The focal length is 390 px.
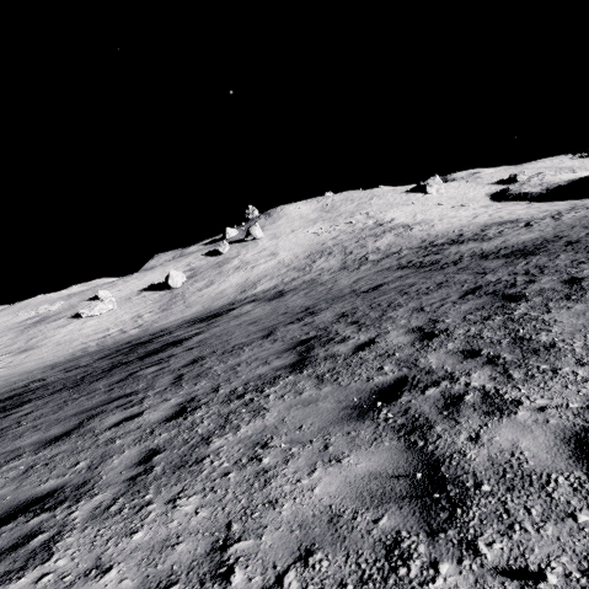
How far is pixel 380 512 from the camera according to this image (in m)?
2.73

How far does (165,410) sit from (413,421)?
3990 millimetres

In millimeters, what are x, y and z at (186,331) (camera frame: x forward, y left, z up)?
(19705, 5587, -1874)

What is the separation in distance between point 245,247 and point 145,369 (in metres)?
46.2

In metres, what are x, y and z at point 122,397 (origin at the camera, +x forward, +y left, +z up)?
(7.83, 3.56, -2.12)

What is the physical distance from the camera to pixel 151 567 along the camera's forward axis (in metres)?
2.64

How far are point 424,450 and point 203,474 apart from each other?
201cm

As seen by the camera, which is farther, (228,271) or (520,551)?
(228,271)

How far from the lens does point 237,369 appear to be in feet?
25.3

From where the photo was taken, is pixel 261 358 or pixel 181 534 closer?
pixel 181 534

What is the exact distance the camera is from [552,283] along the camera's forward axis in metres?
7.96

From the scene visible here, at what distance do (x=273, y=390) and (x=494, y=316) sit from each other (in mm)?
3785

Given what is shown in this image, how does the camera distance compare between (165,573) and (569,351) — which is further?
(569,351)

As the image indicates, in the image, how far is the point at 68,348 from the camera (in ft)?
105

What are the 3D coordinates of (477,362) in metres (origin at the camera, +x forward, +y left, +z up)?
(4.88, -2.12, -0.79)

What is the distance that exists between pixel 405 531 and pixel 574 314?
4.66 m

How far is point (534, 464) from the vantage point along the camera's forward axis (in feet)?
9.44

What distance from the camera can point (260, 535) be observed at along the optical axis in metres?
2.75

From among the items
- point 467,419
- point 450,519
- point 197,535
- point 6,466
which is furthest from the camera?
point 6,466

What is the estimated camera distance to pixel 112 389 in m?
9.16

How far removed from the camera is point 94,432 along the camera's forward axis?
19.4 ft

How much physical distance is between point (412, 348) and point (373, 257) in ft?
88.3

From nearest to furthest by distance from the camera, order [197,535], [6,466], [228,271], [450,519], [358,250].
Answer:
[450,519], [197,535], [6,466], [358,250], [228,271]
